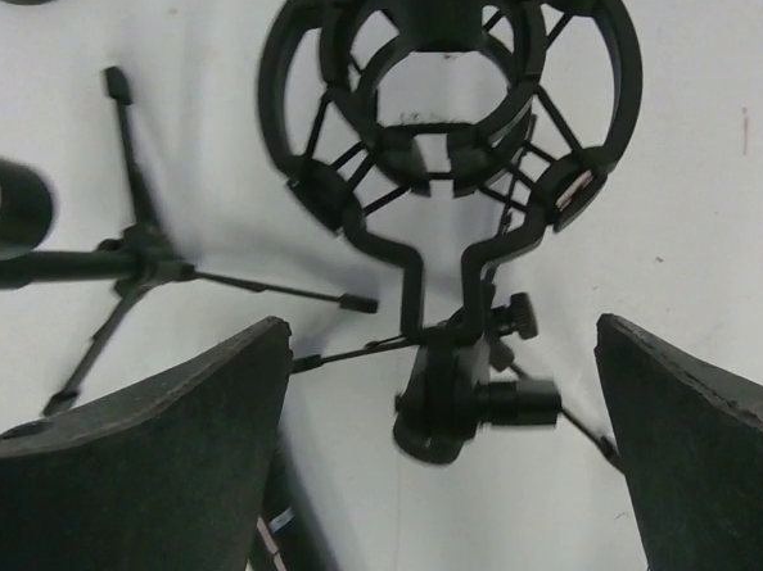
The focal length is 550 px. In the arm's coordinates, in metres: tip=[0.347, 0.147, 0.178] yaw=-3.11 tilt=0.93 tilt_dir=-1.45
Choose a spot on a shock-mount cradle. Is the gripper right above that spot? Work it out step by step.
Shock-mount cradle: pixel (447, 84)
Spot straight below the gripper: (441, 328)
Offset right in the image ≈ -0.017 m
Offset up in the image ≈ 0.128 m
Image right, in the arm's axes = (cos(yaw), sin(yaw)) = (cos(-3.11), sin(-3.11)) = (-1.000, -0.032)
Image up, in the arm's axes = (-sin(yaw), cos(yaw)) = (0.032, -1.000)
Move = offset right * image right + offset up * image up = -0.017 * (-1.000, -0.032) + 0.128 * (0.032, -1.000) = (0.021, -0.127) m
New position = tip + move = (0.347, 0.147) + (0.021, -0.127) = (0.368, 0.020) m
Distance to move = sqrt(0.021^2 + (-0.127)^2) = 0.129 m
Lined up (within 0.02 m)? 0.129 >= 0.02, so no
